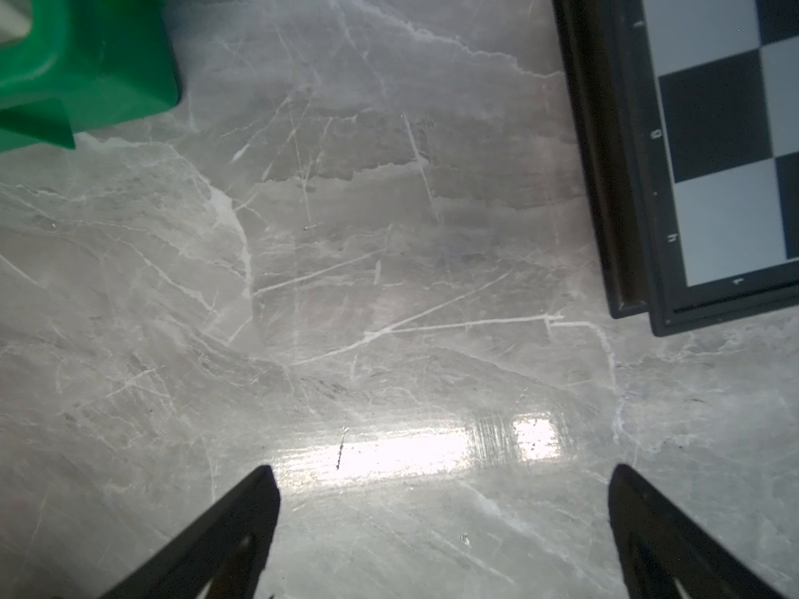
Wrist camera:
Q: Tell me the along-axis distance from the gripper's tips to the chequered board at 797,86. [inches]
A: 3 inches.
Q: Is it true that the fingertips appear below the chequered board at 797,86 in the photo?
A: Yes.
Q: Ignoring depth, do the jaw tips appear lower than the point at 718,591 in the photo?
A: No.
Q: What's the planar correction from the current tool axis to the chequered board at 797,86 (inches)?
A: Right: 5 inches, up: 4 inches.
